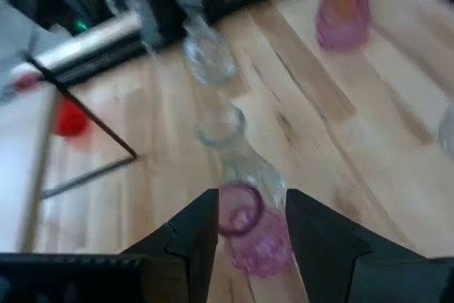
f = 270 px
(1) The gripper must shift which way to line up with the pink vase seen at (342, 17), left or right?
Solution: right
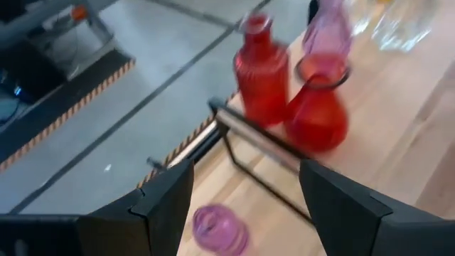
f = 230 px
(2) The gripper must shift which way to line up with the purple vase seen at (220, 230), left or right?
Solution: left
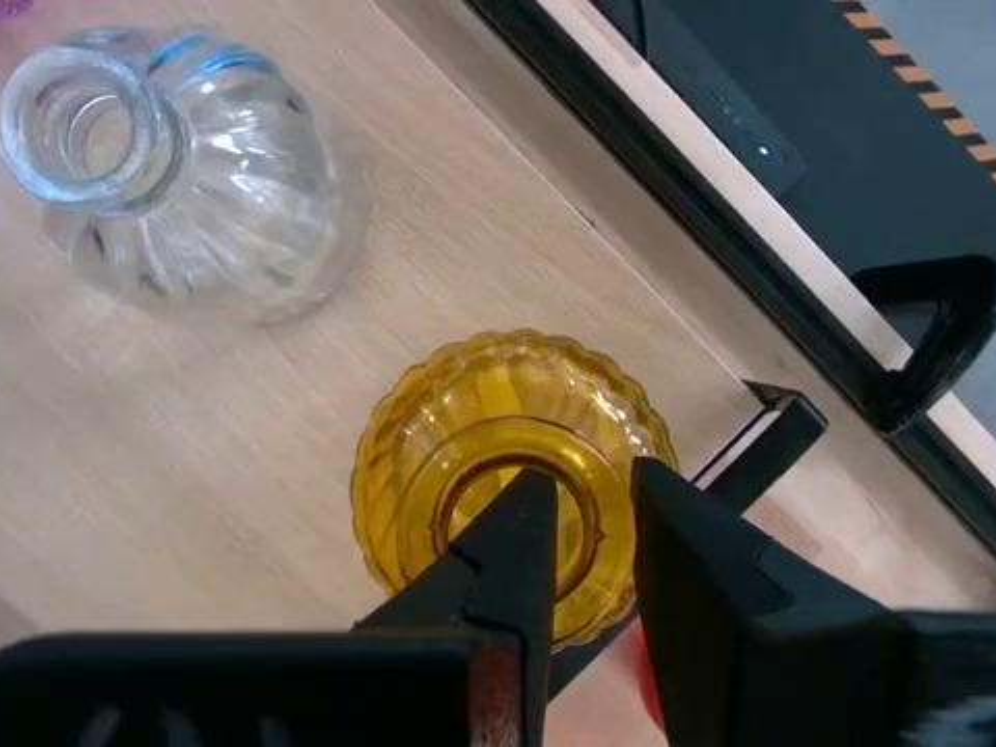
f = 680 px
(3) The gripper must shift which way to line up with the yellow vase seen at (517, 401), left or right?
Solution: left
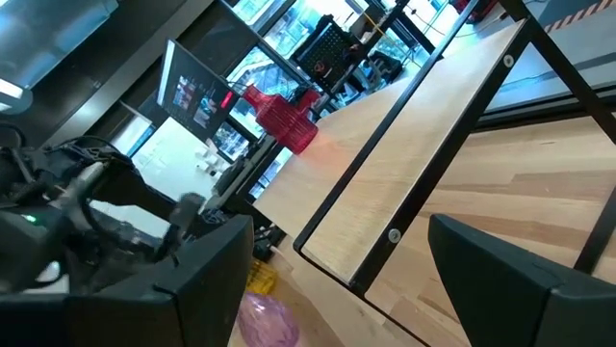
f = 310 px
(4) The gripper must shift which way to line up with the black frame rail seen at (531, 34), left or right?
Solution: right
